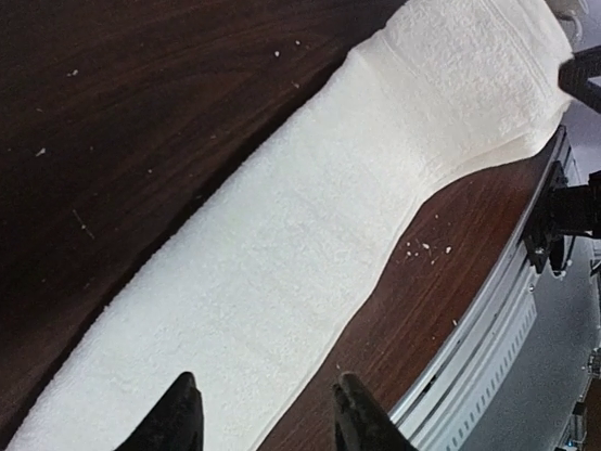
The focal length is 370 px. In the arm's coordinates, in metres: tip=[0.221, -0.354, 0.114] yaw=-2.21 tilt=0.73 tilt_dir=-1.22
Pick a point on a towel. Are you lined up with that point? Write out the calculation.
Towel: at (245, 299)
Spot straight below the gripper: (183, 330)
Error right in the image ≈ 0.035 m
Error up in the image ≈ 0.016 m
Image right, in the arm's axes = (cos(yaw), sin(yaw)) = (cos(-2.21), sin(-2.21)) = (-0.597, -0.803)
Image up, in the arm's axes = (-sin(yaw), cos(yaw)) = (0.803, -0.597)
Move = error right × image right + error up × image up = 0.035 × (-0.597, -0.803) + 0.016 × (0.803, -0.597) = (-0.008, -0.038) m
Goal = tip + move = (0.221, -0.354) + (-0.008, -0.038) = (0.213, -0.392) m
Distance to move = √((-0.008)² + (-0.038)²) = 0.039 m
Lined up (within 0.02 m)? 0.039 ≥ 0.02, so no
